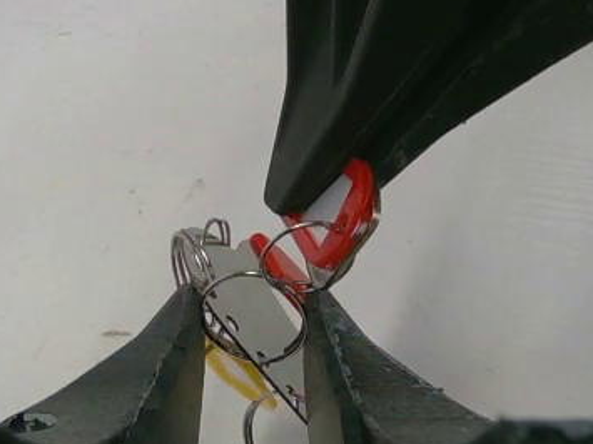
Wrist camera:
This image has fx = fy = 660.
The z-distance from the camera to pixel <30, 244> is 34.8 cm.
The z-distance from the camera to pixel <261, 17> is 41.2 cm.
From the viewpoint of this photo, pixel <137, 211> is 34.1 cm away.
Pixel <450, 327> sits 26.1 cm from the camera.
